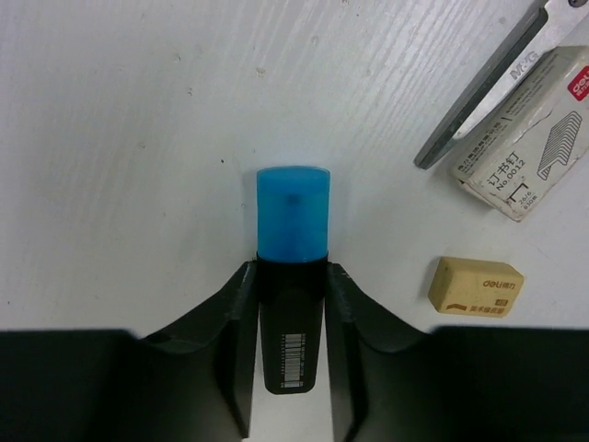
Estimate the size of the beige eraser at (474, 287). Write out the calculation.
Real size: about 3.5 cm
Edge pixels: (431, 283), (518, 292)
Size in pixels = sqrt((518 - 431)^2 + (292 - 283)^2) = 87 px
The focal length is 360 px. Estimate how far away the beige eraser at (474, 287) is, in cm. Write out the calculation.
Depth = focal length * real size / size in pixels = 360 * 3.5 / 87 = 14.5 cm
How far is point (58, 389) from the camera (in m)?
0.03
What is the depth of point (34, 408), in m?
0.03
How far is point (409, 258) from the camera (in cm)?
15.4
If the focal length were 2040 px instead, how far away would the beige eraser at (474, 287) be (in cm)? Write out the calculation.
Depth = focal length * real size / size in pixels = 2040 * 3.5 / 87 = 82.1 cm
